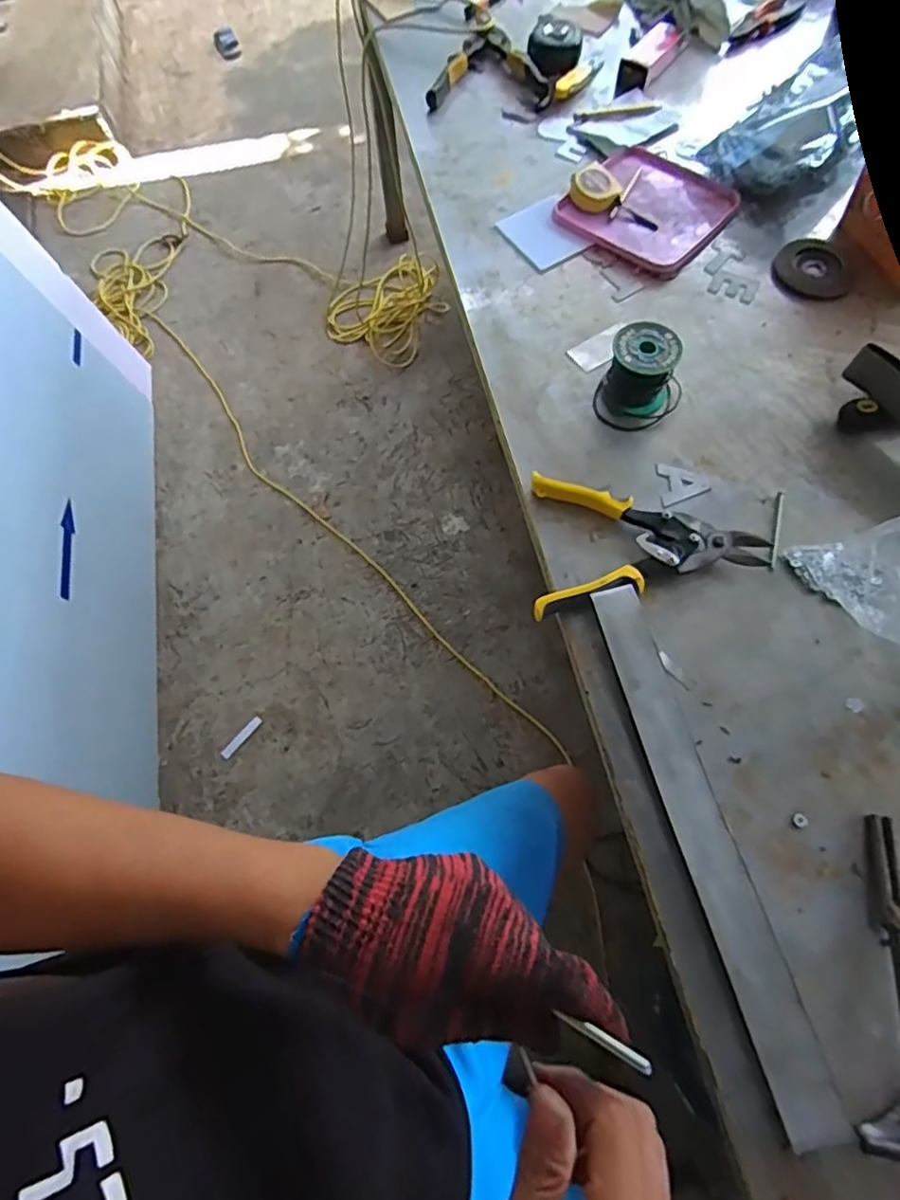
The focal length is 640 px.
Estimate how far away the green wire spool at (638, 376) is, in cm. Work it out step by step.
Edges: (638, 321), (638, 431)
Physical size: about 11.8 cm
Size in pixels = 431 - 321 = 110 px
Distance from the camera = focal length * physical size / size in pixels = 640 * 11.8 / 110 = 68.7 cm
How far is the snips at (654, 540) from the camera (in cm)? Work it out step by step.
Edges: (531, 477), (773, 564)
Physical size: about 25.5 cm
Size in pixels = sqrt((773 - 531)^2 + (564 - 477)^2) = 257 px
Distance from the camera = focal length * physical size / size in pixels = 640 * 25.5 / 257 = 63.5 cm
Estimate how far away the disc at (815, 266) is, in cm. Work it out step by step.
Edges: (770, 272), (849, 272)
Physical size: about 9.6 cm
Size in pixels = 849 - 770 = 79 px
Distance from the camera = focal length * physical size / size in pixels = 640 * 9.6 / 79 = 77.8 cm
